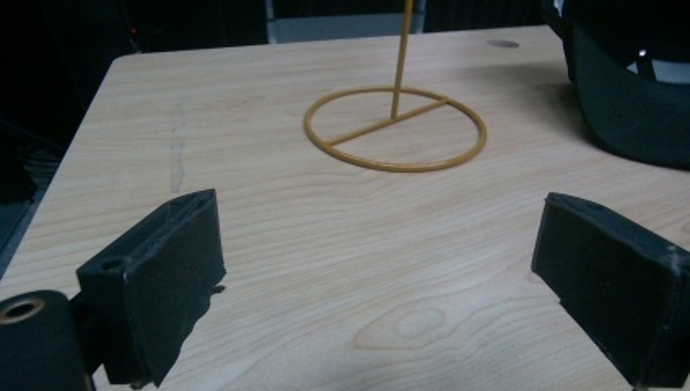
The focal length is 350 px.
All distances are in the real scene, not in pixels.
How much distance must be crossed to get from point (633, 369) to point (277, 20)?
180.5cm

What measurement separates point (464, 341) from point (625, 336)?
0.300ft

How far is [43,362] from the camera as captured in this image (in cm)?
4.9

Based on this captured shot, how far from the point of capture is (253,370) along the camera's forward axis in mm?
142

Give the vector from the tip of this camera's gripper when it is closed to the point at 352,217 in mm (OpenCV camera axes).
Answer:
(-5, 6, 103)

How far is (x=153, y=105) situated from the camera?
0.343m

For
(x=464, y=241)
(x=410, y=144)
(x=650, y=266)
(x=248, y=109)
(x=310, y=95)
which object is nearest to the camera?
(x=650, y=266)

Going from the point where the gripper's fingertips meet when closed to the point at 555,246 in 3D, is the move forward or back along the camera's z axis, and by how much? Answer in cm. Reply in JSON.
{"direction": "back", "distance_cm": 2.5}

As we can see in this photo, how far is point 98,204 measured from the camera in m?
0.223

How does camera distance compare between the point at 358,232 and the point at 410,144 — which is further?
the point at 410,144

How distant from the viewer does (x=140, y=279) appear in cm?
6.1

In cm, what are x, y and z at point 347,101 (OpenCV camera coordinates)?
(0.2, -9.5, 35.7)

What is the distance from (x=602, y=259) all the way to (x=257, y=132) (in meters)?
0.271

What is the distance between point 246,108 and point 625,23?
39.1cm

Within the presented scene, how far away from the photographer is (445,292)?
17.4cm

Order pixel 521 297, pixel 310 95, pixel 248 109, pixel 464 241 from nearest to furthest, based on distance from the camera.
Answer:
1. pixel 521 297
2. pixel 464 241
3. pixel 248 109
4. pixel 310 95

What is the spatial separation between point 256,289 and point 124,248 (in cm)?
11.5

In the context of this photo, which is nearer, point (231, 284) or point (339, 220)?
point (231, 284)

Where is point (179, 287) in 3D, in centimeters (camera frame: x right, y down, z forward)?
(-3.4, 1.9, 7.3)

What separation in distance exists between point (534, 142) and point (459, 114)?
7.2 centimetres

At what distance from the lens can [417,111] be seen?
0.338 meters

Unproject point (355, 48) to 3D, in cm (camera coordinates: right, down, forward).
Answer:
(1.5, -21.7, 51.7)

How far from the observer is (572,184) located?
9.83 inches

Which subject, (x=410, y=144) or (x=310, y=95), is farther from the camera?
(x=310, y=95)

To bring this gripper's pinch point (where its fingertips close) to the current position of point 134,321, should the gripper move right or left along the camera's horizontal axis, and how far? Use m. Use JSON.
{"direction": "left", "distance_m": 0.046}

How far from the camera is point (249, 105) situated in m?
0.347

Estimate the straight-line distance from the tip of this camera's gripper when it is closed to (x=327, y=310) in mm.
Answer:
71
